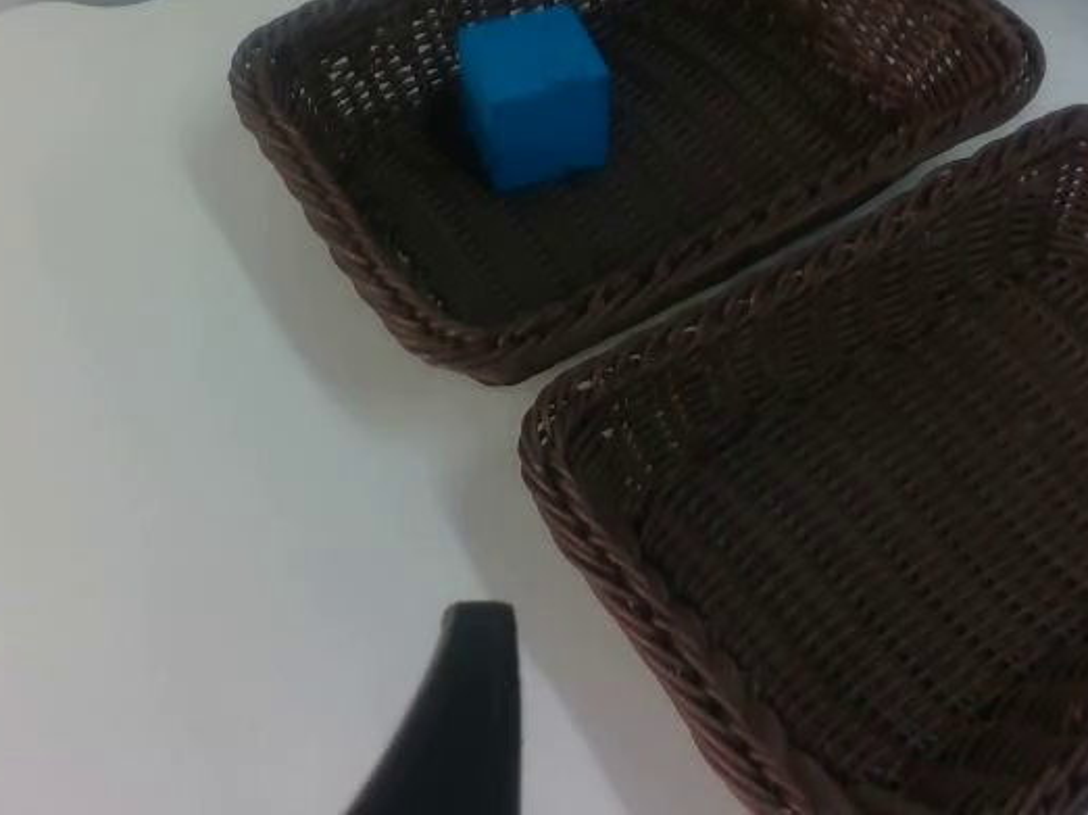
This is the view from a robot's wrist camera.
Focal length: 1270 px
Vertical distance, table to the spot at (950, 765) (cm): 1.8
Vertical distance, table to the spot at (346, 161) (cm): 1.7
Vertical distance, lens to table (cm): 43.4
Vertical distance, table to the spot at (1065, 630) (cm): 1.5
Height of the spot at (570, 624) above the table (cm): 0.0
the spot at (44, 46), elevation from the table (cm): 0.0
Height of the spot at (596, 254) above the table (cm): 1.8
